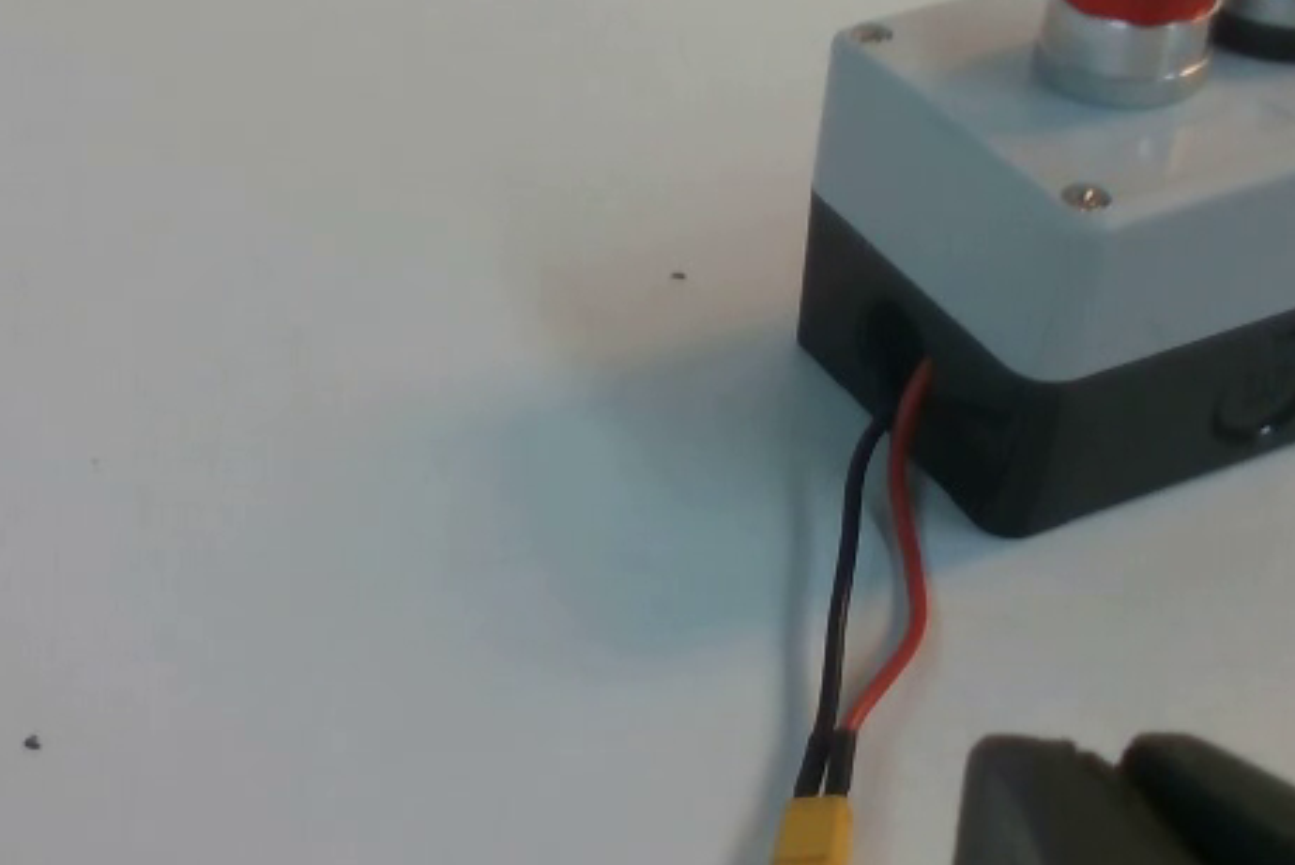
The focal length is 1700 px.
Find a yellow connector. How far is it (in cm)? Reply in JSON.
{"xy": [815, 846], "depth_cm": 25.4}
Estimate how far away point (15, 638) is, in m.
0.305
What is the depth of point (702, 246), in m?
0.382
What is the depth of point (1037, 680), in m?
0.285
